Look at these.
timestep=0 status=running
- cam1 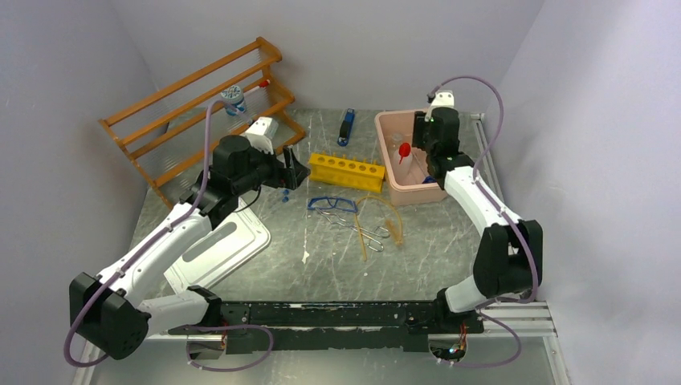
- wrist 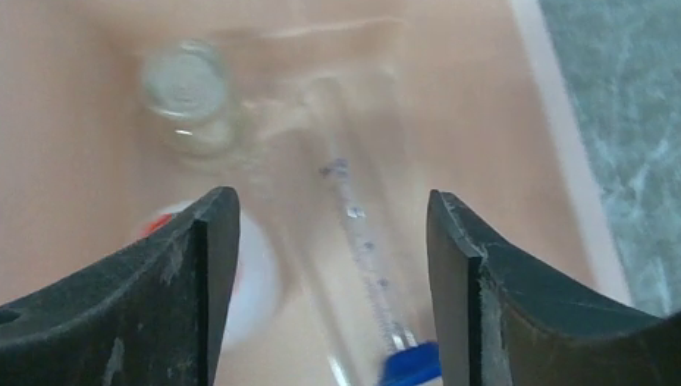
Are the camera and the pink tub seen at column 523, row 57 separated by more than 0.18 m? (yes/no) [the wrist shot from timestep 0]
yes
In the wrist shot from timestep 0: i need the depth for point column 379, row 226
0.353 m.
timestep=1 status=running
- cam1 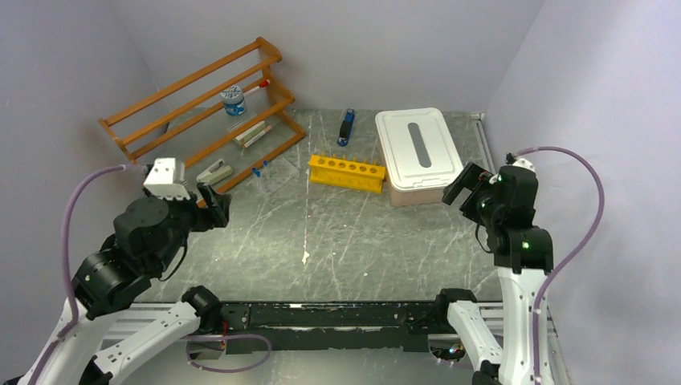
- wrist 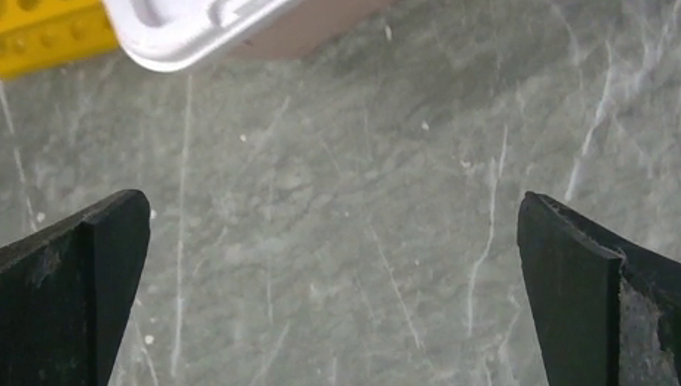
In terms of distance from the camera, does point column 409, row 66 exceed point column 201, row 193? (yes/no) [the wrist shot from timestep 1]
no
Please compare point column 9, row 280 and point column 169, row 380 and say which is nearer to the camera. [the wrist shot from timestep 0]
Point column 169, row 380 is the nearer one.
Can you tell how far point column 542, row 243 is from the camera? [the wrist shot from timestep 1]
The camera is 0.130 m from point column 542, row 243.
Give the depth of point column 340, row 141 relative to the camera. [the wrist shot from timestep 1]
Its depth is about 0.433 m.
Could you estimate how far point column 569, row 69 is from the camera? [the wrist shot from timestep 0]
Somewhere near 0.391 m.
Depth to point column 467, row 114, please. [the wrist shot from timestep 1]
Its depth is about 0.400 m.
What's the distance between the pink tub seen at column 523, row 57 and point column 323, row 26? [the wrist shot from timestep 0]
Approximately 0.134 m.
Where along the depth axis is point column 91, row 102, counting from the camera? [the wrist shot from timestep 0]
It's 0.306 m away.
